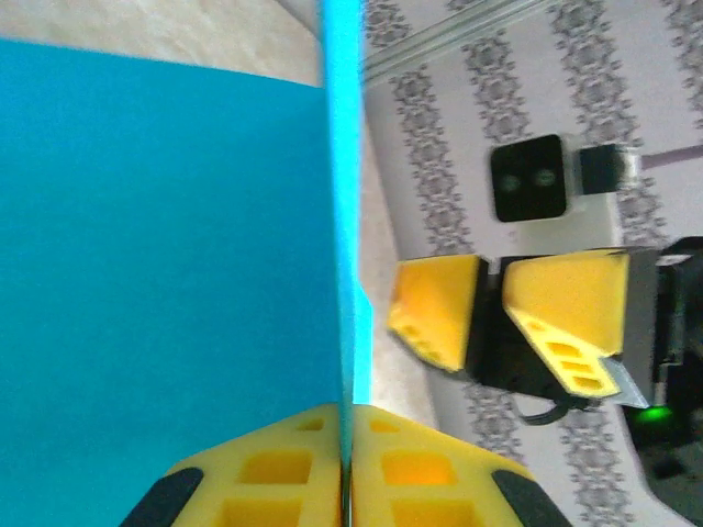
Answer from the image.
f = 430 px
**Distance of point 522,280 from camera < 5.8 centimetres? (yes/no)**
no

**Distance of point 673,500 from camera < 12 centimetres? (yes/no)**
no

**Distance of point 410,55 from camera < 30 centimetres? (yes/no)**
no

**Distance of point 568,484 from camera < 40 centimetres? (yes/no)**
no

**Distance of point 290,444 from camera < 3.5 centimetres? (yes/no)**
no

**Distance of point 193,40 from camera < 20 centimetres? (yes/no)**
no

